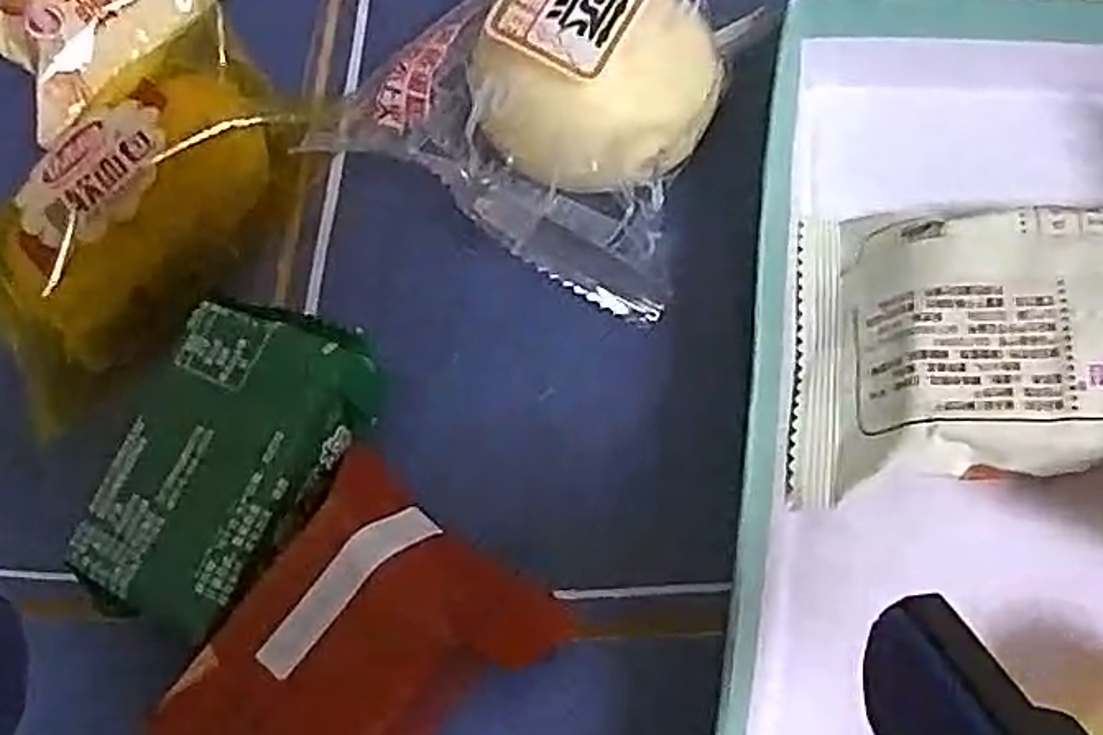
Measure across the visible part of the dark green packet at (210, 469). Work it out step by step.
True size: about 7.5 cm
Endpoints: (116, 604), (317, 319)
Size in the image = sqrt((317 - 116)^2 + (604 - 319)^2) = 349 px
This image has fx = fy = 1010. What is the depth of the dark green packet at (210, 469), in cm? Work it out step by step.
Distance from the camera = focal length * true size / size in the image = 1010 * 7.5 / 349 = 21.7 cm
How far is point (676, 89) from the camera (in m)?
0.206
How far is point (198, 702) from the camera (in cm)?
18.1
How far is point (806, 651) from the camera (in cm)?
17.1
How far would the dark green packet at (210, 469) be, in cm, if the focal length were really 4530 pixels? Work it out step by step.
Distance from the camera = focal length * true size / size in the image = 4530 * 7.5 / 349 = 97.3 cm
